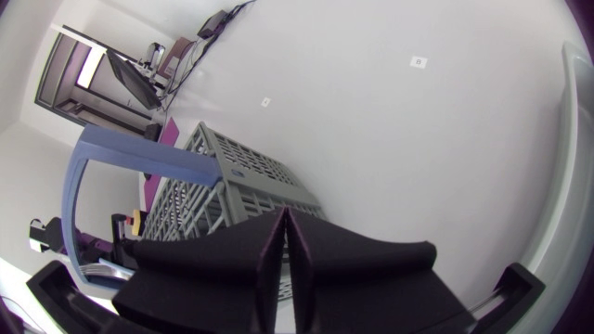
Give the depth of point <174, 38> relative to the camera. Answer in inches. Maybe 77.3 in.
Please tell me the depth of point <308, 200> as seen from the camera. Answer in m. It's 0.191 m away.
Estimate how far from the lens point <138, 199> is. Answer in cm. The camera is 198.5 cm from point <138, 199>.
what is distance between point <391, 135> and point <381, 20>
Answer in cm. roughly 17.9 cm
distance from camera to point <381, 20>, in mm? Its depth is about 228 mm.
